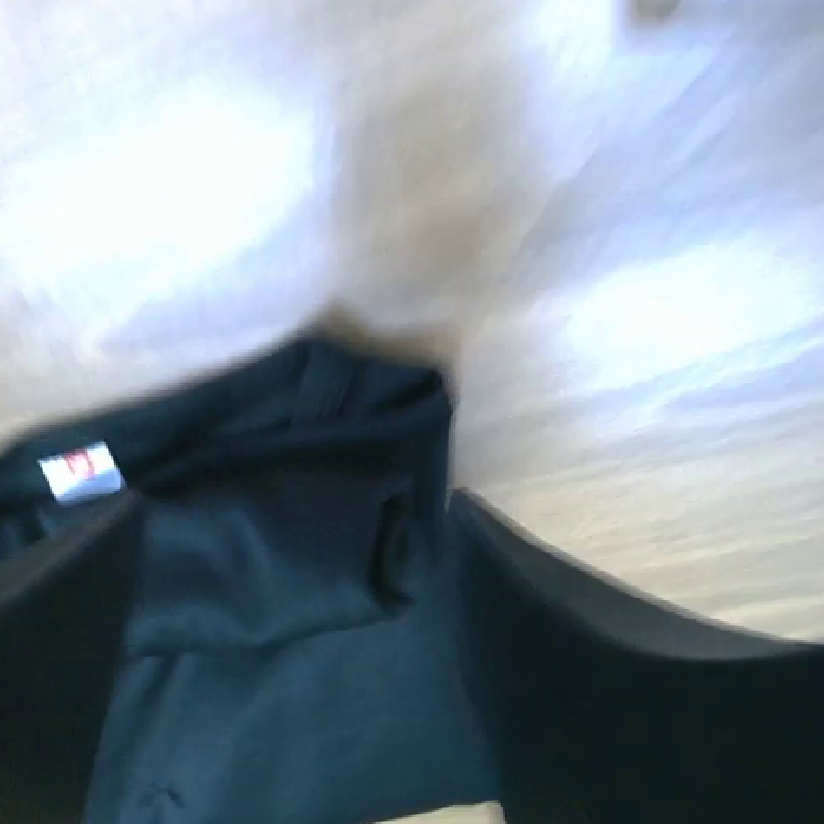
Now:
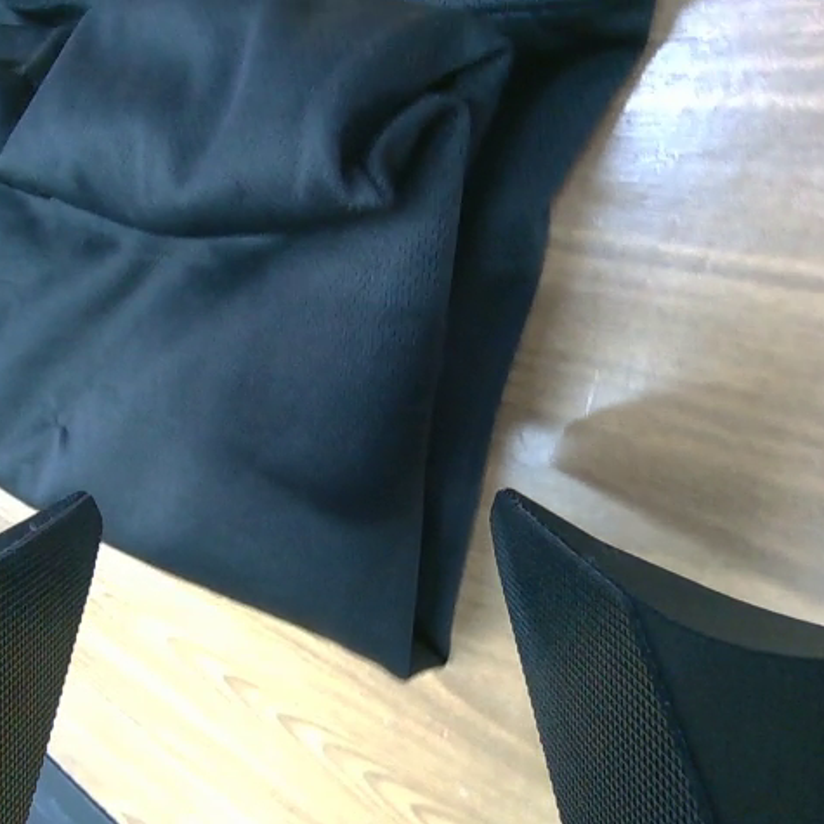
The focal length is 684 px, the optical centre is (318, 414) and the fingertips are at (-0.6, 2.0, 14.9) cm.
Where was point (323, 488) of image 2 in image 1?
[418, 732]
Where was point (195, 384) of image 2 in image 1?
[286, 714]
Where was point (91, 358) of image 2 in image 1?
[165, 731]
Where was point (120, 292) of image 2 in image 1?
[163, 675]
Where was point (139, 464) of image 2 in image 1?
[261, 783]
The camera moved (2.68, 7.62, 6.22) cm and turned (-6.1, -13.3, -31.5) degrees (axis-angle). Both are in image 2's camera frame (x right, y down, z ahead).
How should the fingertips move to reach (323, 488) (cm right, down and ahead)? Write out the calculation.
Same point in image 1: (418, 732)
Lens distortion: small
With the camera's turn undone = (418, 732) rotated by (6.1, 13.3, 31.5) degrees = (407, 706)
Disparity in y = 706 - 488 = 218 px
Pixels from centre = 706 - 414 = 292 px
Depth = (focal length * move down - pixels from centre * move ahead) / disparity = (684 * 7.62 - 292 * 6.22) / 218 = (5212.08 - 1816.24) / 218 = 3395.84 / 218 = 15.6 cm
Right of the camera = (x - centre x) * depth / focal length = (323 - 318) * 15.6 / 684 = 0.1 cm
Down from the camera = (y - centre y) * depth / focal length = (488 - 414) * 15.6 / 684 = 1.7 cm
Offset = (right, down, depth) - fingertips = (0.1, 1.7, 15.6) - (-0.6, 2.0, 14.9) = (0.7, -0.3, 0.7) cm
Would the fingertips close on that exact spot? maybe
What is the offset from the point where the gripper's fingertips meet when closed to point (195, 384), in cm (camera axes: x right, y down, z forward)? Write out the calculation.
Same point in image 1: (286, 714)
Lens distortion: small
With the camera's turn undone = (286, 714) rotated by (6.1, 13.3, 31.5) degrees = (309, 616)
Disparity in y = 616 - 384 = 232 px
Pixels from centre = 616 - 414 = 202 px
Depth = (focal length * move down - pixels from centre * move ahead) / disparity = (684 * 7.62 - 202 * 6.22) / 232 = (5212.08 - 1256.44) / 232 = 3955.64 / 232 = 17.1 cm
Right of the camera = (x - centre x) * depth / focal length = (195 - 318) * 17.1 / 684 = -3.1 cm
Down from the camera = (y - centre y) * depth / focal length = (384 - 414) * 17.1 / 684 = -0.8 cm
Offset = (right, down, depth) - fingertips = (-3.1, -0.8, 17.1) - (-0.6, 2.0, 14.9) = (-2.5, -2.8, 2.2) cm
Would the fingertips close on that exact spot? no
